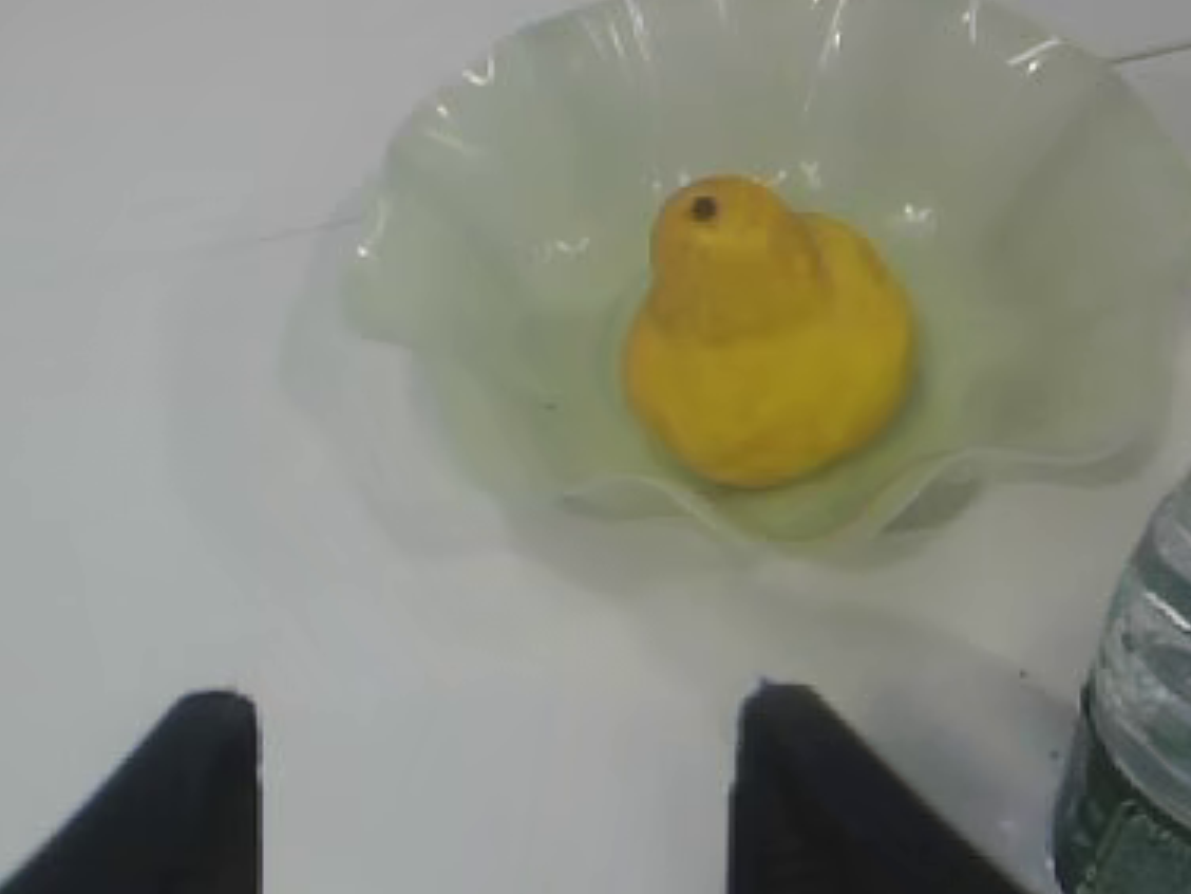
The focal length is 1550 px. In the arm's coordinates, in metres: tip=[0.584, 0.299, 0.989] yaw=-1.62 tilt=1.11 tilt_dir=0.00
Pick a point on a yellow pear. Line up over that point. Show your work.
Yellow pear: pixel (764, 331)
Spot straight below the gripper: below the image
Gap right in the image ≈ 0.052 m
Gap up in the image ≈ 0.207 m
Image right, in the arm's axes = (cos(yaw), sin(yaw)) = (cos(-1.62), sin(-1.62)) = (-0.049, -0.999)
Image up, in the arm's axes = (-sin(yaw), cos(yaw)) = (0.999, -0.049)
Move = gap right × image right + gap up × image up = 0.052 × (-0.049, -0.999) + 0.207 × (0.999, -0.049) = (0.204, -0.062) m
Goal = tip + move = (0.584, 0.299) + (0.204, -0.062) = (0.788, 0.237) m
Distance to move = √(0.204² + (-0.062)²) = 0.213 m
Lined up before moving (within 0.02 m)? 0.213 ≥ 0.02, so no
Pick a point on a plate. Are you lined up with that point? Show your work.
Plate: pixel (495, 204)
Spot straight below the gripper: below the image
Gap right in the image ≈ -0.016 m
Gap up in the image ≈ 0.299 m
Image right, in the arm's axes = (cos(yaw), sin(yaw)) = (cos(-1.62), sin(-1.62)) = (-0.049, -0.999)
Image up, in the arm's axes = (-sin(yaw), cos(yaw)) = (0.999, -0.049)
Move = gap right × image right + gap up × image up = -0.016 × (-0.049, -0.999) + 0.299 × (0.999, -0.049) = (0.299, 0.001) m
Goal = tip + move = (0.584, 0.299) + (0.299, 0.001) = (0.883, 0.300) m
Distance to move = √(0.299² + 0.001²) = 0.299 m
Lined up (within 0.02 m)? 0.299 ≥ 0.02, so no
